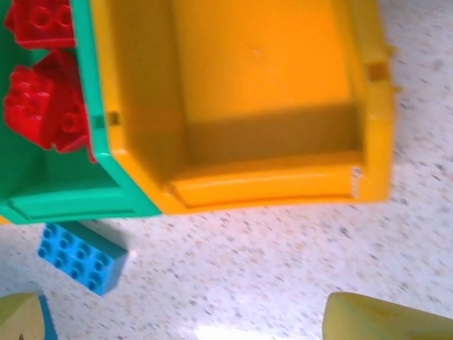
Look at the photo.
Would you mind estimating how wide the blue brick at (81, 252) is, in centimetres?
3.4 cm
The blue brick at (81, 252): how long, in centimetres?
6.6 cm
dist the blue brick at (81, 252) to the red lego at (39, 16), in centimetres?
16.0 cm
